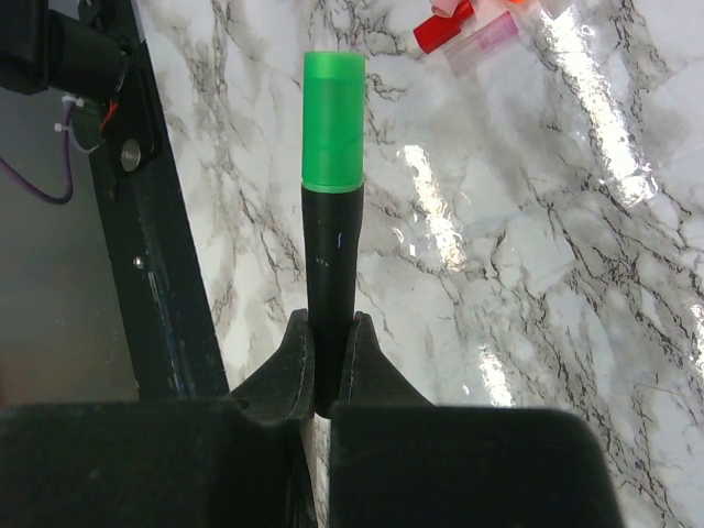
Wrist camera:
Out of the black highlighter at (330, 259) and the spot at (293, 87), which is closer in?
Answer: The black highlighter at (330, 259)
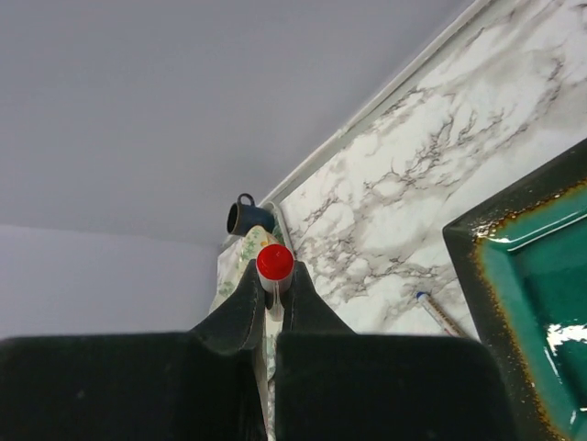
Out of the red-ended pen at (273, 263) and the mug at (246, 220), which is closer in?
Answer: The red-ended pen
